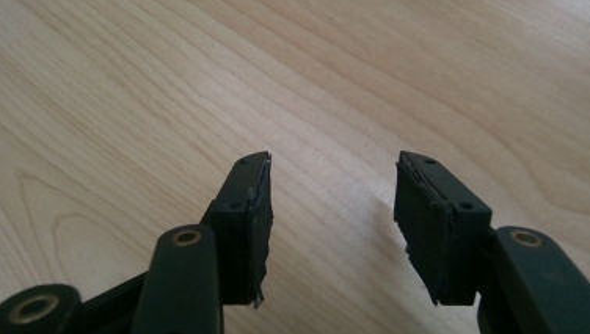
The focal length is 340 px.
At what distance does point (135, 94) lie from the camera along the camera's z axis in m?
0.16

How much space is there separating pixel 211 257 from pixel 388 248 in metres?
0.08

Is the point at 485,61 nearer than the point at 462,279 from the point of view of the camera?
No

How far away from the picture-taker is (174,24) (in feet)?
0.56

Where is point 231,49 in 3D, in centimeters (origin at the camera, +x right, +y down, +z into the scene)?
(-3.0, -5.6, 16.1)

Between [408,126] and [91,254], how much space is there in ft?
0.44

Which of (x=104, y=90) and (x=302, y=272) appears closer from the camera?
(x=302, y=272)

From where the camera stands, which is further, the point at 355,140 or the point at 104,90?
the point at 104,90

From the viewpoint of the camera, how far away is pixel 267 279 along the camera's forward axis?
0.12 metres

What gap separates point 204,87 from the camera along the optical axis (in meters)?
0.15

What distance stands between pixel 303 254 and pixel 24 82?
6.25 inches

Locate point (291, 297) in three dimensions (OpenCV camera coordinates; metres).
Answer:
(-0.001, 0.046, 0.121)

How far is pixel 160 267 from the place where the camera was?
6.2 cm

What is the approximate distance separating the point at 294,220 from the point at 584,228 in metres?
0.10

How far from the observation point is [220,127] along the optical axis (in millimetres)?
147

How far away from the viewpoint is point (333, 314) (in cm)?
11.8

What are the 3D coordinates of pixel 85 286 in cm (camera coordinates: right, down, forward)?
(-7.8, 4.4, 13.0)

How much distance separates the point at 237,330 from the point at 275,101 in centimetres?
9.1

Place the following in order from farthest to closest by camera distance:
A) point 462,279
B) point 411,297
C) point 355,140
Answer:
point 355,140 → point 411,297 → point 462,279

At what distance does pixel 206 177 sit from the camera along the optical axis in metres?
0.14

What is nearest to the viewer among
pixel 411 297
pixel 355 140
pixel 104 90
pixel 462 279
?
pixel 462 279

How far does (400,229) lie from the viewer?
114 mm

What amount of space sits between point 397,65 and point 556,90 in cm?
6.6
